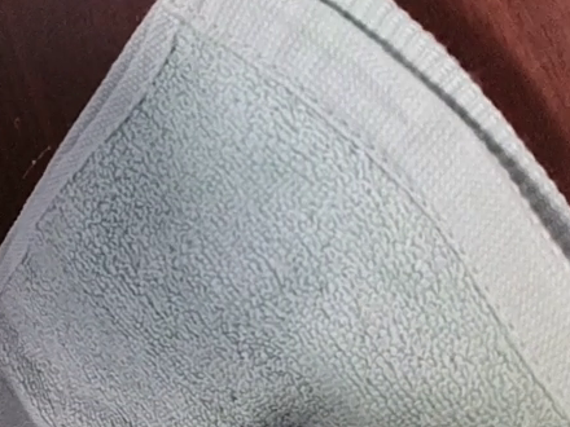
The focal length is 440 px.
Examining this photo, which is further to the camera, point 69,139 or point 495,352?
point 69,139

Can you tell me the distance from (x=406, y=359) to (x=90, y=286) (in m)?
0.082

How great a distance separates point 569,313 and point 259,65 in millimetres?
79

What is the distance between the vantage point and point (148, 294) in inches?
4.01

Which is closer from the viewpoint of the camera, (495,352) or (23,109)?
(495,352)

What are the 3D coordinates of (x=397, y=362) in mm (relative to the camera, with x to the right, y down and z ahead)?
(22, 29, 81)

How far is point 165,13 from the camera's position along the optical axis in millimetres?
99

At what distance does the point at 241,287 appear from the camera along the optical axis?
0.093 metres

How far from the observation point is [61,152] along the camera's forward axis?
0.378ft

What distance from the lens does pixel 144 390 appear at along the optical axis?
103 mm

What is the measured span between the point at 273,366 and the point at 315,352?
0.034 feet

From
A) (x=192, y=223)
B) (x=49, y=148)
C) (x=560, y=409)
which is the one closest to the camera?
(x=560, y=409)

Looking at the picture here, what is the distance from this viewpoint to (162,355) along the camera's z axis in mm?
101

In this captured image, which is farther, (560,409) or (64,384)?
(64,384)

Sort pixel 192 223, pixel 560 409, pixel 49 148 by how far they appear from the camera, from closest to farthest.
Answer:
pixel 560 409 < pixel 192 223 < pixel 49 148

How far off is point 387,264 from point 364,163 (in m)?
0.020

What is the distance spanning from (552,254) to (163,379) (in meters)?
0.092

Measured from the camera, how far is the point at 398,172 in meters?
0.079

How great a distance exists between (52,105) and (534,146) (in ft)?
0.430

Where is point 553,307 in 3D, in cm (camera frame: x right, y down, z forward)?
(5.0, 1.7, 7.0)

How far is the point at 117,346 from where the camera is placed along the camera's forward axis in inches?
4.18

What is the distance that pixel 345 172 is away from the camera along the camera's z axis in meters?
0.083

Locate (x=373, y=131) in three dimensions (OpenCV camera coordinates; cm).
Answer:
(1.6, -1.5, 7.9)
